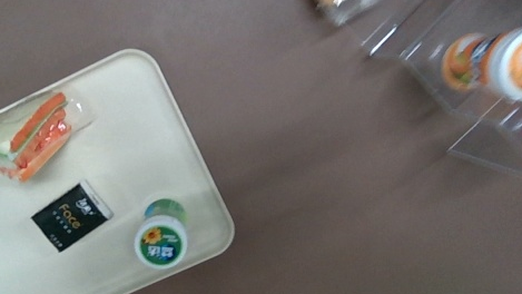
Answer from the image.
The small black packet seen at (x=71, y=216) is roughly 7.1 cm across.
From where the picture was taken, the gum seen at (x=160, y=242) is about 44.2 cm away.
